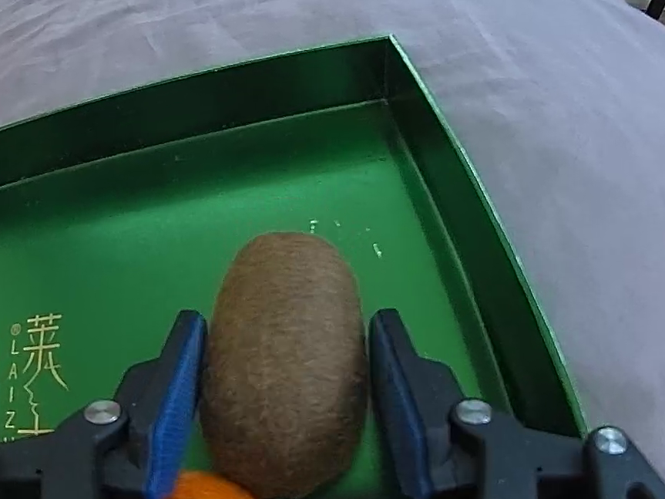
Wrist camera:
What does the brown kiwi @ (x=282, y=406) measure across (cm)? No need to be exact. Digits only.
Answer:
4
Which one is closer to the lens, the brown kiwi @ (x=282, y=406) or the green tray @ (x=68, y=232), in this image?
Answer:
brown kiwi
